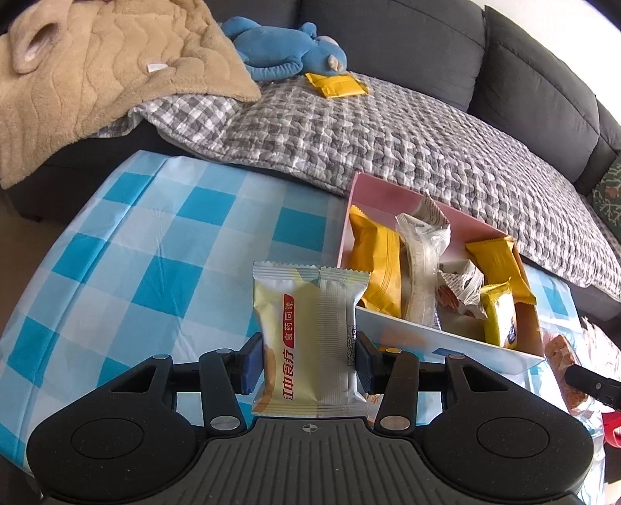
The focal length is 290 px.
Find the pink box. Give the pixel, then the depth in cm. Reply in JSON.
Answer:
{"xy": [392, 194], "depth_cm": 35.3}

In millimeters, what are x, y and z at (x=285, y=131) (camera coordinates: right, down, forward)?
(-36, -190, 370)

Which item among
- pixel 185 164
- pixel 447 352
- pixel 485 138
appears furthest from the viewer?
pixel 485 138

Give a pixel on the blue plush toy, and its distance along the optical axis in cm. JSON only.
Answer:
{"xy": [280, 49], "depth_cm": 48.3}

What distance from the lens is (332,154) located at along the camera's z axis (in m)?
0.368

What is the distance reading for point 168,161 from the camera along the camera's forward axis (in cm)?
34.1

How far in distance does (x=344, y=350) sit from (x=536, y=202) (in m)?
0.501

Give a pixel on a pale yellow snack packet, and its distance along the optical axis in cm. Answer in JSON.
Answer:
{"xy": [307, 338], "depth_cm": 13.9}

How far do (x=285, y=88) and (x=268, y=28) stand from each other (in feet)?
0.618

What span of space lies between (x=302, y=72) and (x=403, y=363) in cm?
62.3

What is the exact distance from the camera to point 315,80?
18.42 inches

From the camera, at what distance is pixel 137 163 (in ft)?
1.080

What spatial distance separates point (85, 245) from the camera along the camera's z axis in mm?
241

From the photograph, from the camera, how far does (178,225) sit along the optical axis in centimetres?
28.7

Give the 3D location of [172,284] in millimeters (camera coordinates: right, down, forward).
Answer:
(-128, 15, 245)

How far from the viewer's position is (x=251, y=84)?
0.433m

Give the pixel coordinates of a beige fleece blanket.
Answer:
(97,70)

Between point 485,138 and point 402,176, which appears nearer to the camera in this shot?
point 402,176

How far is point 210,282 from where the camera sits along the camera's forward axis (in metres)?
0.258

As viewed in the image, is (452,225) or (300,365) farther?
(452,225)

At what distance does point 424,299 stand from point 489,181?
0.280m
